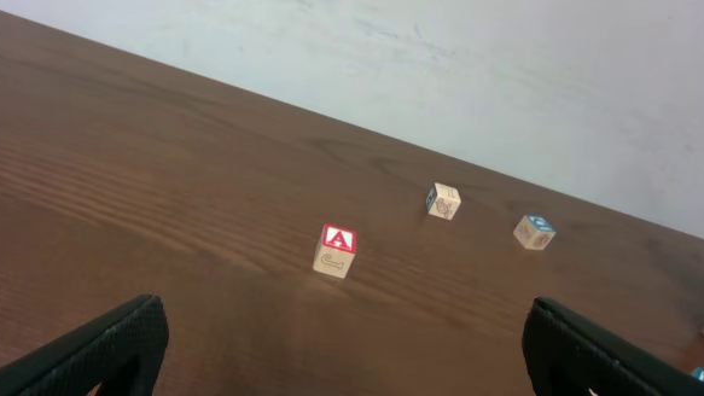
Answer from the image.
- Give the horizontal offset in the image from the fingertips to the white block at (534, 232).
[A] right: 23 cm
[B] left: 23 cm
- [A] right: 23 cm
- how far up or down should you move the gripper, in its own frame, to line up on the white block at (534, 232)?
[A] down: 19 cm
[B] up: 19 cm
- [A] down: 19 cm
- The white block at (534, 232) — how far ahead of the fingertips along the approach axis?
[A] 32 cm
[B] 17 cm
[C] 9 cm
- [A] 32 cm
